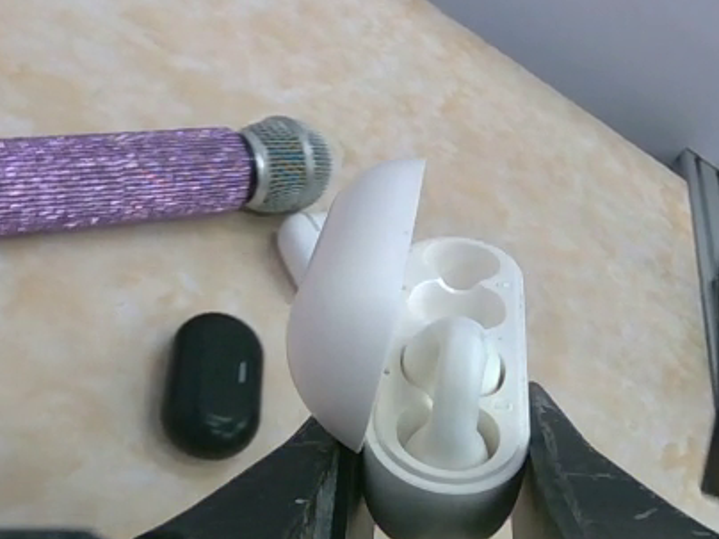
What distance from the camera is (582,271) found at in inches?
21.32

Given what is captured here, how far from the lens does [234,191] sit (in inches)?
14.85

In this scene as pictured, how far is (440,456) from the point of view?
0.105 m

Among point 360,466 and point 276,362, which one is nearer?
point 360,466

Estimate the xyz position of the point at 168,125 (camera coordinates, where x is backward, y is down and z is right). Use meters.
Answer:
(-0.434, -0.078, -0.102)

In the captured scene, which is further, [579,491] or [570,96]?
[570,96]

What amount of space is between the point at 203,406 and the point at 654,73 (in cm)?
63.3

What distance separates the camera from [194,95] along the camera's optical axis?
46.3 cm

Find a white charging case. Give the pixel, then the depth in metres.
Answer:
(442, 490), 0.101 metres

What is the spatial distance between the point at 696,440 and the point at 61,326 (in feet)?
1.254

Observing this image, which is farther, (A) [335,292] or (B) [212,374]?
(B) [212,374]

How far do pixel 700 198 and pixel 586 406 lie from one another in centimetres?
38.3

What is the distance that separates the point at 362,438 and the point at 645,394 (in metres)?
0.418

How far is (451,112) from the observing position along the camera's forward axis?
600 mm

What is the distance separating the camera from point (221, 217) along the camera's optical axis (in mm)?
406

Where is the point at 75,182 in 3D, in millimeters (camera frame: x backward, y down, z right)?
(-331, -35, -116)

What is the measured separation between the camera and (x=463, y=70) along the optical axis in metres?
0.657

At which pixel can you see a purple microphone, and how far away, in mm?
(11, 191), 316 mm

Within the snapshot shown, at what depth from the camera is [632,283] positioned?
1.847ft
